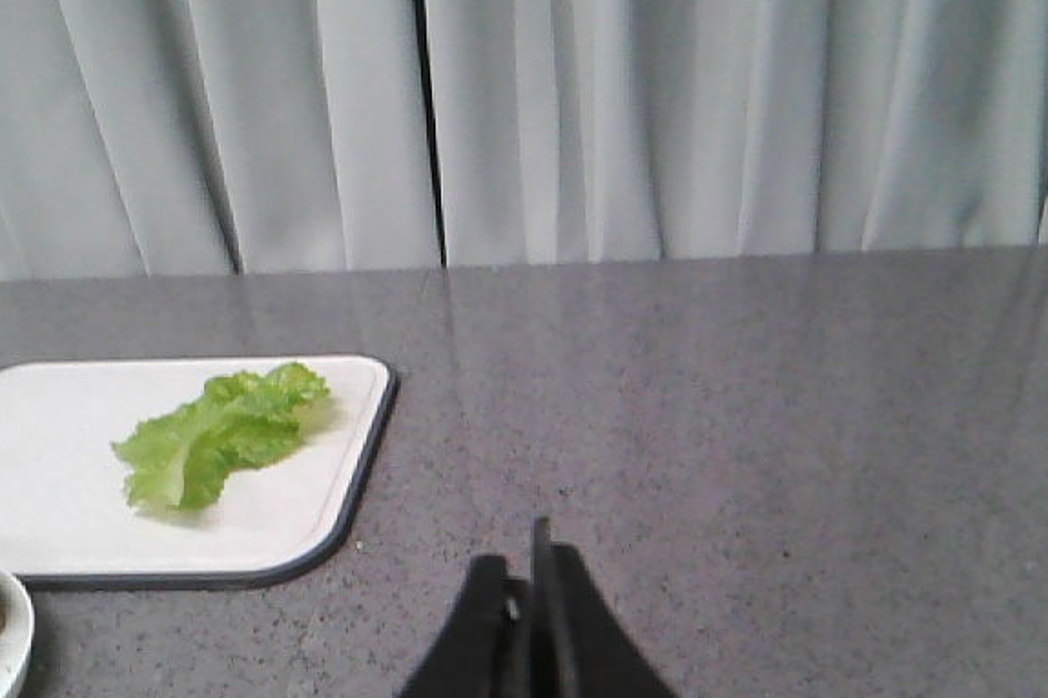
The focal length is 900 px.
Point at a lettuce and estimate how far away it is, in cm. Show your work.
Pixel: (223, 436)
Edge pixels: (126, 494), (318, 375)
Span in pixels = sqrt((318 - 126)^2 + (494 - 375)^2) = 226 px
True span ≈ 13.8 cm
Depth = focal length * true span / span in pixels = 900 * 13.8 / 226 = 55.0 cm
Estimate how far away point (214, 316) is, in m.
0.757
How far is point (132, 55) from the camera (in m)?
0.738
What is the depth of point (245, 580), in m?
0.457
